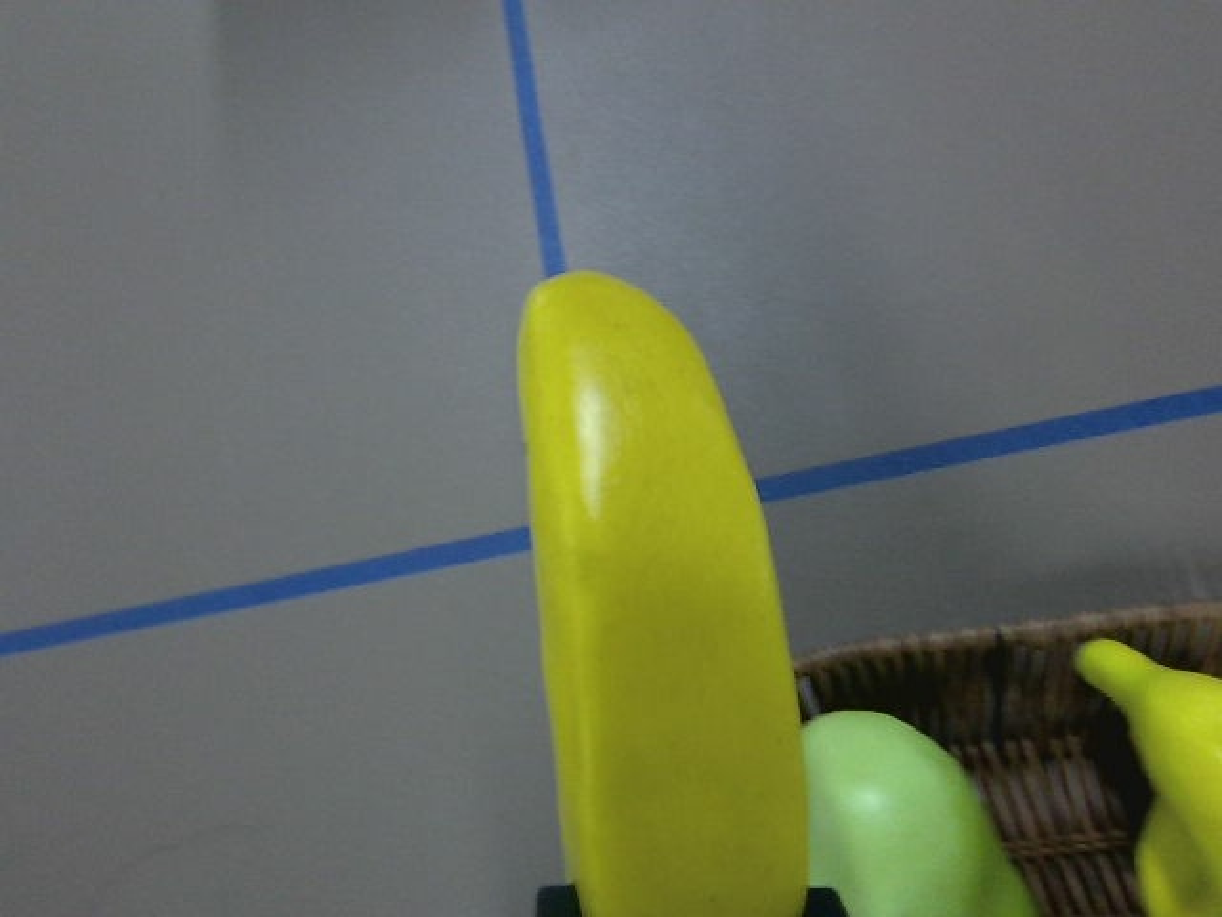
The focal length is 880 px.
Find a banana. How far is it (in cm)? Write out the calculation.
Position in the image: (673, 705)
Edges: (541, 610), (775, 585)
Size in the image = √((775 - 541)² + (610 - 585)²) = 235 px
Real size ≈ 3.3 cm
Depth = focal length · real size / size in the image = 880 · 3.3 / 235 = 12.4 cm
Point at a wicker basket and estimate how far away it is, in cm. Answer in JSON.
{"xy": [999, 696], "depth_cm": 28.4}
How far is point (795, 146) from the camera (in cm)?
39.4
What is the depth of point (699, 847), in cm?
11.7
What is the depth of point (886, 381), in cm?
35.4
